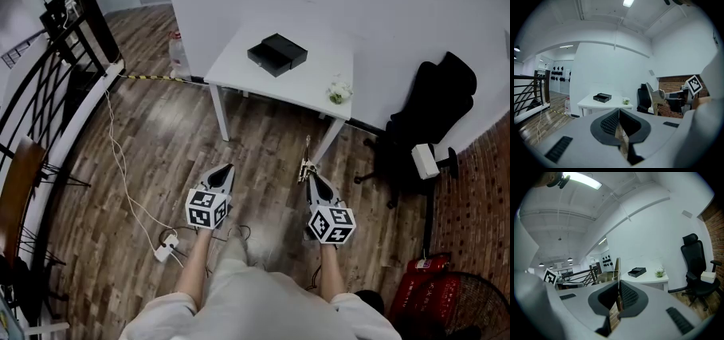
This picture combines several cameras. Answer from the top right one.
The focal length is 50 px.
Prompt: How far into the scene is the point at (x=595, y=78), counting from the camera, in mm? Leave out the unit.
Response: 1118

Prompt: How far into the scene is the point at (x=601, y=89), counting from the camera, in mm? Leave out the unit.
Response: 1164

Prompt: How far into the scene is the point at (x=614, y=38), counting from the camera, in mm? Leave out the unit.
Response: 1152

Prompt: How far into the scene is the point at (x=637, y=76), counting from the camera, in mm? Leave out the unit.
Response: 1416

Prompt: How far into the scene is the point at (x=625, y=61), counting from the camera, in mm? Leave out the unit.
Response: 1305

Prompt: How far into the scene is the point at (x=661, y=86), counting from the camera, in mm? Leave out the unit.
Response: 1364

